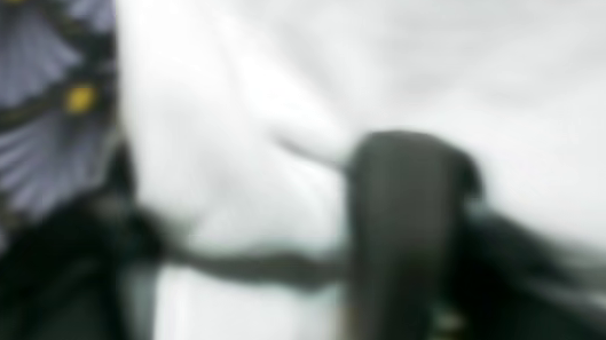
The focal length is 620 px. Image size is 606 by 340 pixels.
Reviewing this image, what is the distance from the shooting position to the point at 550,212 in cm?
11.0

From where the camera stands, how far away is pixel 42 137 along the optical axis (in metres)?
0.114

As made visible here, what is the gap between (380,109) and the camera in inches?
4.40

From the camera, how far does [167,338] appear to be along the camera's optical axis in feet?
0.339

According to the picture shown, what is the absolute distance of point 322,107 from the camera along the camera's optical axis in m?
0.110

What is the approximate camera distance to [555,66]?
112 millimetres

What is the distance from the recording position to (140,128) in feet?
0.346

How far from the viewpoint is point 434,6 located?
0.364 feet

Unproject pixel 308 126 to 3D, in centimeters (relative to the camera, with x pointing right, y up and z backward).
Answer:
(0.1, 0.7, -10.9)

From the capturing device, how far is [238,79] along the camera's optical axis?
10.9 cm

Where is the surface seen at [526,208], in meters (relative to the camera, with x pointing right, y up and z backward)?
(0.039, -0.007, -0.110)
